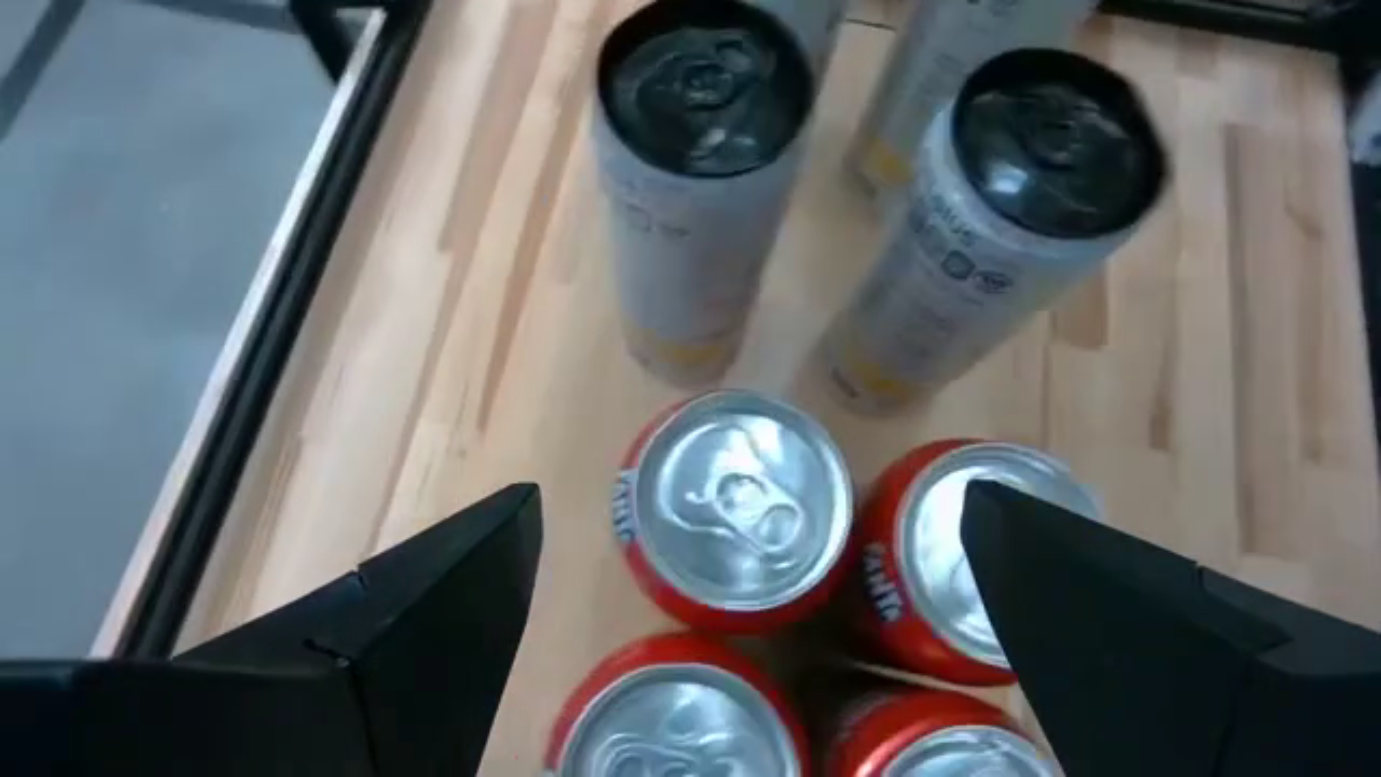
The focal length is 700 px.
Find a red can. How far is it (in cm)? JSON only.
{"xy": [678, 711], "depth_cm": 15.6}
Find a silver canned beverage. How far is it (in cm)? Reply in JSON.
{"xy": [1038, 184], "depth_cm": 16.5}
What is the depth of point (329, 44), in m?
0.552
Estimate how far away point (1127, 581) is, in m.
0.072
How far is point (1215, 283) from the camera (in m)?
0.499
